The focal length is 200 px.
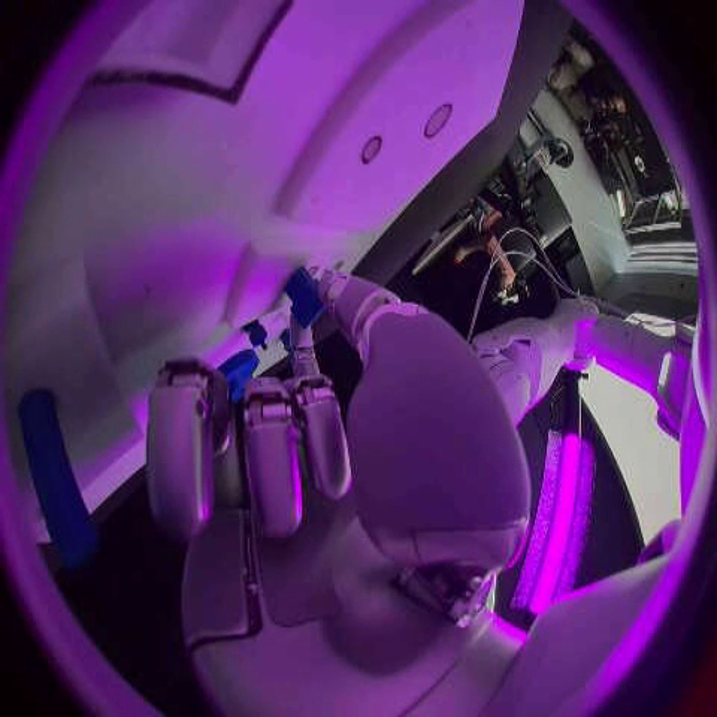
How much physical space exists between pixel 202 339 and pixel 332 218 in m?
0.10

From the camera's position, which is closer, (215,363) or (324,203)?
(324,203)

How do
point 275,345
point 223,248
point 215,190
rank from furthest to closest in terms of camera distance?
1. point 275,345
2. point 223,248
3. point 215,190

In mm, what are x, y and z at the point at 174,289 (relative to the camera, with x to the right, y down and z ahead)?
(-74, -23, 62)

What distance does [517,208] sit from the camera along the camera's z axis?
14.90 inches

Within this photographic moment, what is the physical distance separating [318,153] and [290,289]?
7.3cm

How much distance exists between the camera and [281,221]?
0.09 metres

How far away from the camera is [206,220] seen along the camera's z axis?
0.05 metres

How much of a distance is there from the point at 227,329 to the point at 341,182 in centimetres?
10.2

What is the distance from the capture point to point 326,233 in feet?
0.39

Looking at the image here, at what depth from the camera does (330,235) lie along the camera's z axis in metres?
0.13

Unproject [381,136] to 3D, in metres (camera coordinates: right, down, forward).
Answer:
(0.013, -0.082, 0.071)

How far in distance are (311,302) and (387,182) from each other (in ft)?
0.27

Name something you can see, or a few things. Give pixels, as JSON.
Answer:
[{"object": "board", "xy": [150, 226]}, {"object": "blue bar", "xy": [57, 477]}]

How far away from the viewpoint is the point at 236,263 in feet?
0.27

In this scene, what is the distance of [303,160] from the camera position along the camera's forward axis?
64 millimetres

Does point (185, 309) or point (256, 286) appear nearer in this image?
point (185, 309)

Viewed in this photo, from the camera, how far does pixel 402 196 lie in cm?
14.7
